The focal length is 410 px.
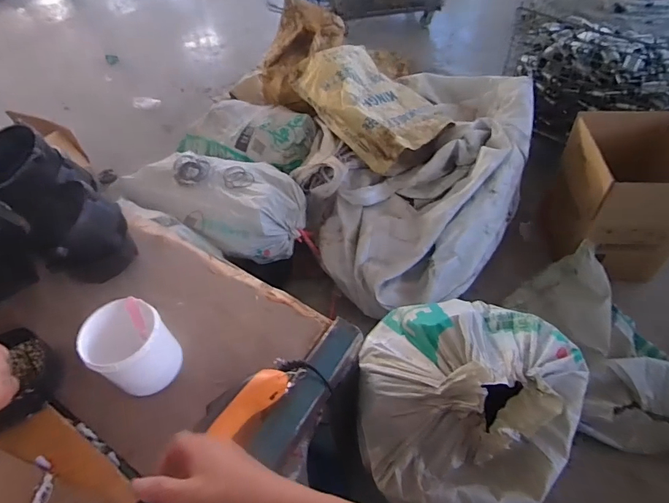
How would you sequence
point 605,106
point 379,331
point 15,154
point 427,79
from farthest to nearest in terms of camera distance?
1. point 427,79
2. point 605,106
3. point 379,331
4. point 15,154

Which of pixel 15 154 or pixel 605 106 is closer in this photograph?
pixel 15 154

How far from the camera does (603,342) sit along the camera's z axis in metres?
1.483

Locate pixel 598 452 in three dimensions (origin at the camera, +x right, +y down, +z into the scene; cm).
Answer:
(78.6, 59.7, 121.7)

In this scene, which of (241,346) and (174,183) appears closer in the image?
(241,346)

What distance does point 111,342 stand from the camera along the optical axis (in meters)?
0.522

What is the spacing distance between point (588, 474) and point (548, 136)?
4.851 feet

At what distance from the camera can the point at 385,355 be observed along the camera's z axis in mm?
704

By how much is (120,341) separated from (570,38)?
2.102 m

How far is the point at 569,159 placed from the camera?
162.6cm

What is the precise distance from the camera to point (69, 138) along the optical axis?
5.933 feet

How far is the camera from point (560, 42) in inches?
70.52

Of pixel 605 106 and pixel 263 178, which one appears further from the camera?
pixel 605 106

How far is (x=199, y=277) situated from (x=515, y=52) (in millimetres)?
1989

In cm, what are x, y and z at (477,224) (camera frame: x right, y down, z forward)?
(49.4, -9.5, 141.5)

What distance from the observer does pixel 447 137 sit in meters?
1.673

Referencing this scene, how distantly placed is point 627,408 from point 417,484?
99.0 cm

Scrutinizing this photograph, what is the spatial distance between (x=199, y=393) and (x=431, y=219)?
989 mm

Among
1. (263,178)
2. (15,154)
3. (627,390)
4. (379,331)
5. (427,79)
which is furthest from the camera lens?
(427,79)

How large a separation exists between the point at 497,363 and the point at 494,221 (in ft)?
2.987

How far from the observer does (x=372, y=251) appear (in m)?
1.460

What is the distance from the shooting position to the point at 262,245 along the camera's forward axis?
1431mm

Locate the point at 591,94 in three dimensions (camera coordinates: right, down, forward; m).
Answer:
(1.117, -0.682, 1.779)
